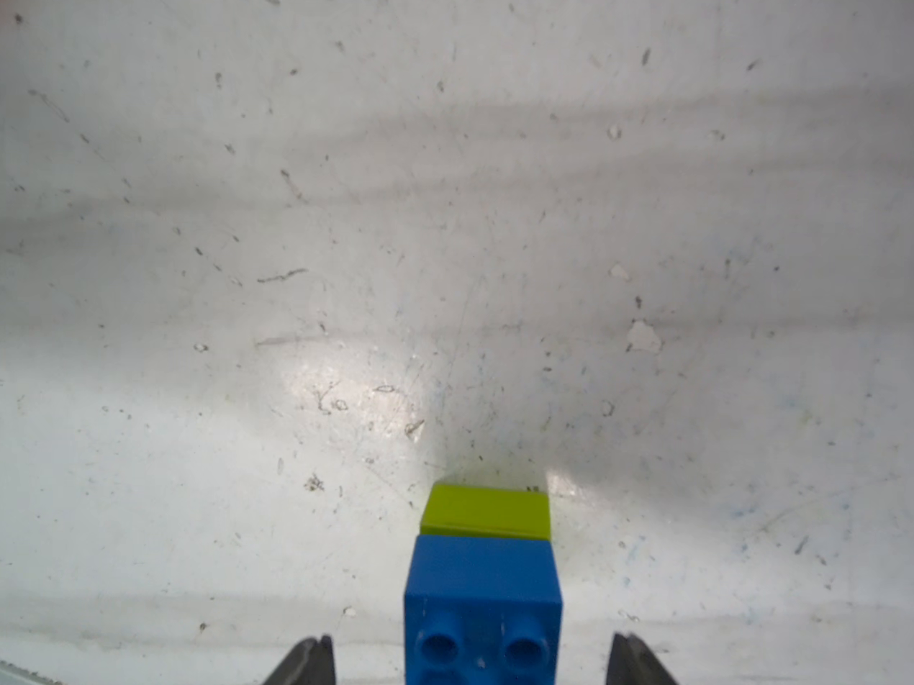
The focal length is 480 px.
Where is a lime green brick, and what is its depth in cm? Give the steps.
Position in the image: (487, 509)
Edge pixels: (425, 508), (549, 514)
Size in pixels = √((549 − 425)² + (514 − 508)²) = 124 px
Physical size ≈ 3.1 cm
Distance from the camera = focal length × physical size / size in pixels = 480 × 3.1 / 124 = 12.0 cm
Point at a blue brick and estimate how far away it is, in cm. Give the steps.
Position in the image: (483, 630)
Edge pixels: (405, 632), (559, 641)
Size in pixels = √((559 − 405)² + (641 − 632)²) = 154 px
Physical size ≈ 3.1 cm
Distance from the camera = focal length × physical size / size in pixels = 480 × 3.1 / 154 = 9.7 cm
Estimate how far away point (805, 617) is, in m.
0.13
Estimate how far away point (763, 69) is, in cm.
9.7
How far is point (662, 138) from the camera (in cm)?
10.2
